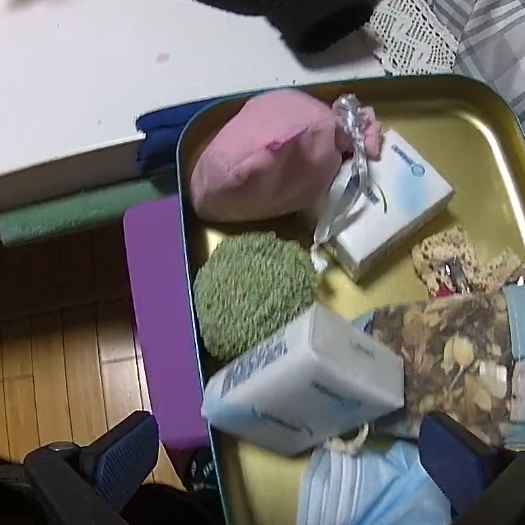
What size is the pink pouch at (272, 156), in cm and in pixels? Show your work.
True size: about 7.0 cm
Endpoints: (236, 221), (307, 95)
Size in pixels = sqrt((307 - 236)^2 + (221 - 95)^2) = 145 px
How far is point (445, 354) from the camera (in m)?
0.207
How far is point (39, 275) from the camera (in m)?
0.575
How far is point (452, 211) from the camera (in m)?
0.281
